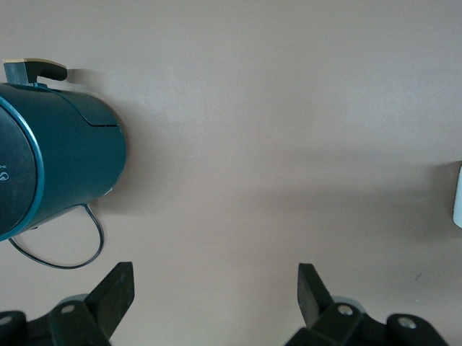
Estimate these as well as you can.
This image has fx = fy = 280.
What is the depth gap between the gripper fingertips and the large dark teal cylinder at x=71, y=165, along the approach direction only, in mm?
246 mm ahead.
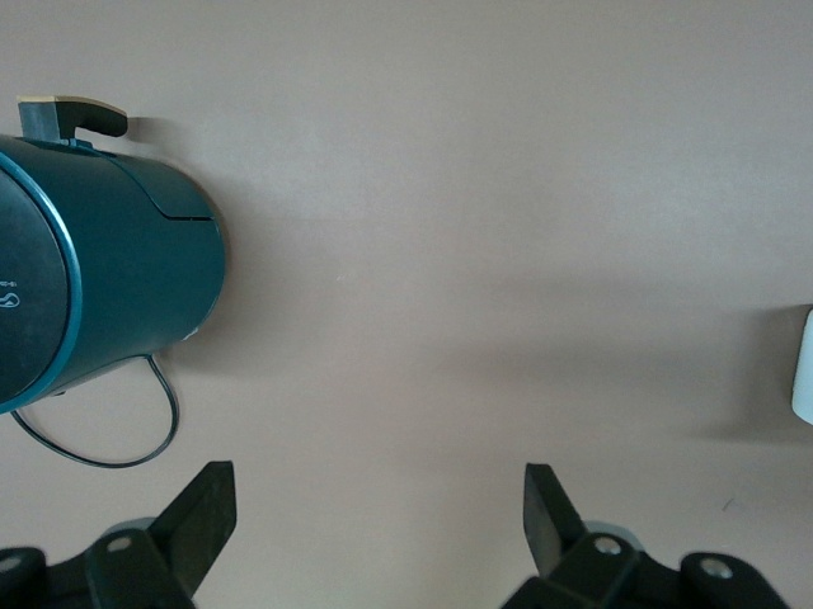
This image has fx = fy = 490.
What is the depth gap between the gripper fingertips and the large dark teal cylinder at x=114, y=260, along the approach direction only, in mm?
232 mm ahead.
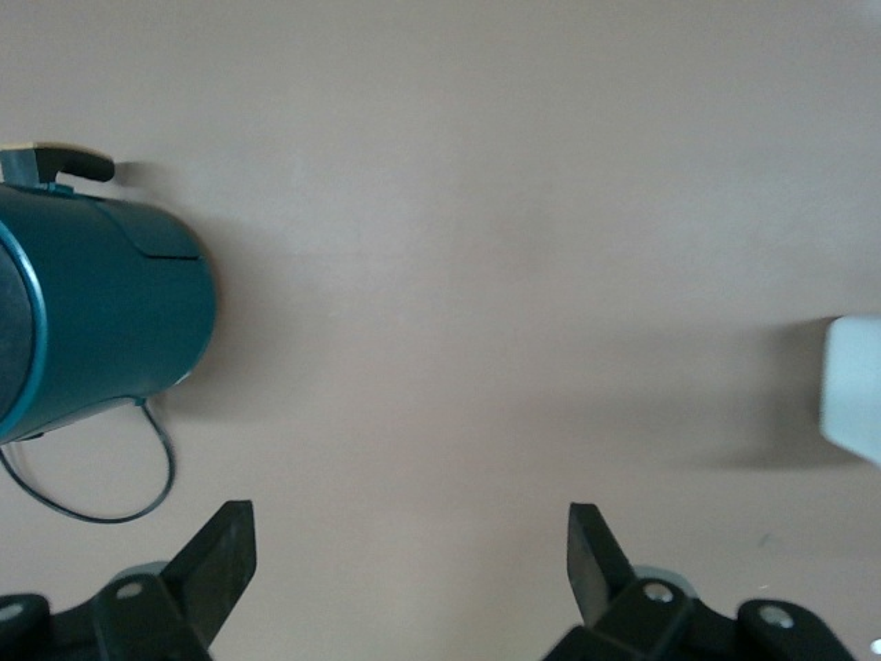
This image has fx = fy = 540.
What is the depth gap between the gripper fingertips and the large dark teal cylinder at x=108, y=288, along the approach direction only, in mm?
293 mm ahead.
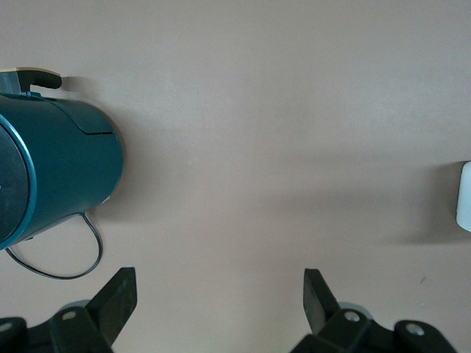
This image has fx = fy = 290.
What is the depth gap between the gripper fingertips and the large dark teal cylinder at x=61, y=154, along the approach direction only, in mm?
249 mm ahead.
